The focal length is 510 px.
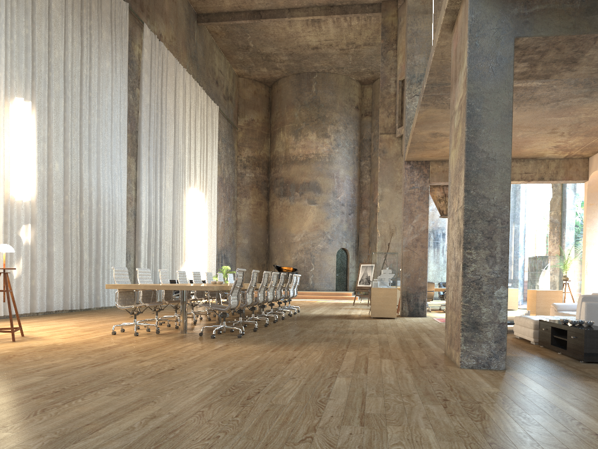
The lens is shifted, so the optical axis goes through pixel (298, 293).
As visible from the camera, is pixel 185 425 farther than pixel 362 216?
No

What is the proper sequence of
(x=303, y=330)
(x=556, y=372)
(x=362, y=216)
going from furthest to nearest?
(x=362, y=216)
(x=303, y=330)
(x=556, y=372)

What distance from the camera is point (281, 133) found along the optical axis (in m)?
27.2

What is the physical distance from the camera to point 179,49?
1901 cm

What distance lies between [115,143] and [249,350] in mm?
10295

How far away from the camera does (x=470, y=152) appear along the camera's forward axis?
5099mm

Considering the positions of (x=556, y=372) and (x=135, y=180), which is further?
(x=135, y=180)

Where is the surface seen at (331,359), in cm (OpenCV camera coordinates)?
(36, 72, 563)

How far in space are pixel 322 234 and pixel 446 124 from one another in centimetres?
1691

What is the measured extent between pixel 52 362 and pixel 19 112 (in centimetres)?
745

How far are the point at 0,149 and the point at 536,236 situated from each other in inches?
1142

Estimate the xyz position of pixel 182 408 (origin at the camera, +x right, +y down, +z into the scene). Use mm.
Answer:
(-765, 754, 3370)

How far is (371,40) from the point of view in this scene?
2280 centimetres

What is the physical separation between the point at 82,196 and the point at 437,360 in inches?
402

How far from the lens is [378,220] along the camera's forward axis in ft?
64.5

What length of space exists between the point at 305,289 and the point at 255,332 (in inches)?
722

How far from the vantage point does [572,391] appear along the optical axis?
13.5 ft

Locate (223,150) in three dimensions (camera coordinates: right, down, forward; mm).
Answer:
(-3628, -6927, 24813)

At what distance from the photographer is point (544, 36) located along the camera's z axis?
16.3 ft

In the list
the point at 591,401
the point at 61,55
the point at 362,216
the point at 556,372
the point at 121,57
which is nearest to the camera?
the point at 591,401

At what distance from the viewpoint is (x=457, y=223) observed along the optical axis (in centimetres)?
547

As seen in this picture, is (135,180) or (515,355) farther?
(135,180)

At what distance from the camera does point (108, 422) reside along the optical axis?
9.90 ft
